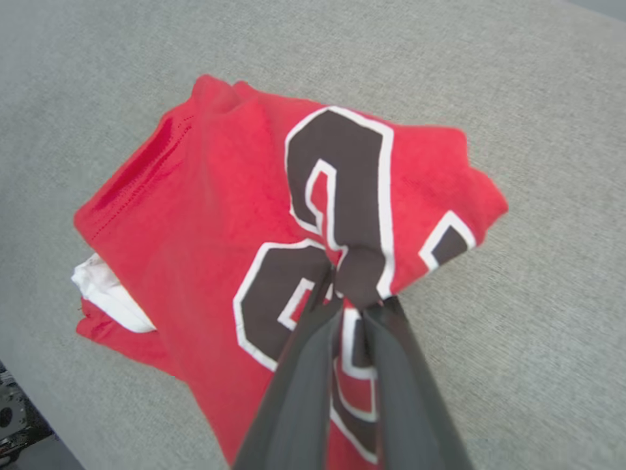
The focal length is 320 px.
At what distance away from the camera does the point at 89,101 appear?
0.28 meters

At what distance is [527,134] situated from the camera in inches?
7.56

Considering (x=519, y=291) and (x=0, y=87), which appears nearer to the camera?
(x=519, y=291)

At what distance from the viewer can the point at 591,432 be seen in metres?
0.14

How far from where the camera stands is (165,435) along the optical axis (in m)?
0.20

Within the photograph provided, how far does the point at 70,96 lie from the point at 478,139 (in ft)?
1.11

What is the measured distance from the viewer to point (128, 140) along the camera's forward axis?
25.8cm

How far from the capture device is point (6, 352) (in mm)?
249

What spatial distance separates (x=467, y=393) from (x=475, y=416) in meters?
0.01

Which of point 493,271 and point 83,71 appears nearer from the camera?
point 493,271

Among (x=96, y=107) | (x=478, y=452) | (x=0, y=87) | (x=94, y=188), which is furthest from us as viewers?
(x=0, y=87)

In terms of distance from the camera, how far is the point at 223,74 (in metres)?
0.26

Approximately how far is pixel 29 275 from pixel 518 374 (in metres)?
0.34

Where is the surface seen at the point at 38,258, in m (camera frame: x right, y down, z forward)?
(-0.207, 0.018, 0.255)

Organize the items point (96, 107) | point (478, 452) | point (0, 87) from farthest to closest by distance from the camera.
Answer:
point (0, 87) → point (96, 107) → point (478, 452)

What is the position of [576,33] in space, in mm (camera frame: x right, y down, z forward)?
(200, -154, 220)

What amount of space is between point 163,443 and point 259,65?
0.875 feet

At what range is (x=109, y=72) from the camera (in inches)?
11.36

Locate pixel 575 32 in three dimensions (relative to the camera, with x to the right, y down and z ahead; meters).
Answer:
(0.200, -0.155, 0.221)

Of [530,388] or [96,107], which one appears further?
[96,107]

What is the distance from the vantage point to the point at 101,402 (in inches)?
8.44

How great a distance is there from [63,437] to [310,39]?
332mm

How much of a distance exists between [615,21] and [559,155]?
15.3 cm
